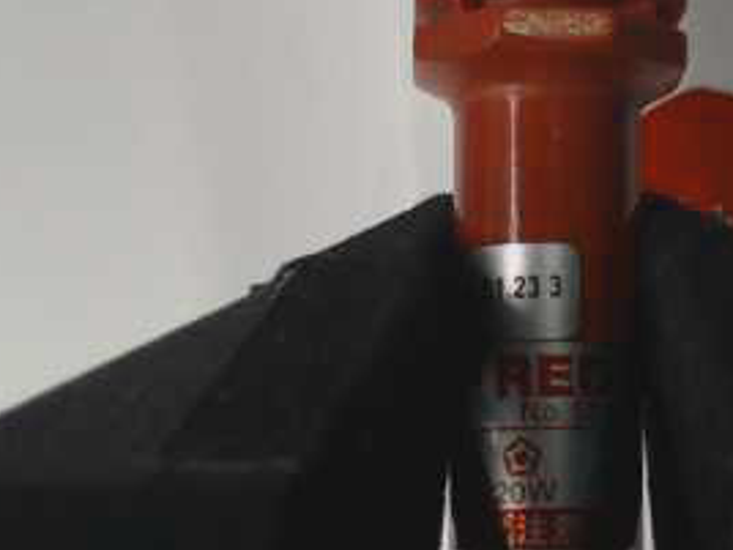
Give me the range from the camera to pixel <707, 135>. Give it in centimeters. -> roughly 18.8 cm
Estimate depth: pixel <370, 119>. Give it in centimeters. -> roughly 21.6 cm
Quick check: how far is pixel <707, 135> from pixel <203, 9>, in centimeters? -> roughly 6.6 cm
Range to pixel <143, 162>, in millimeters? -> roughly 220 mm
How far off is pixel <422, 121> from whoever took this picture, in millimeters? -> roughly 215 mm
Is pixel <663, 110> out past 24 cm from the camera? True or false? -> false
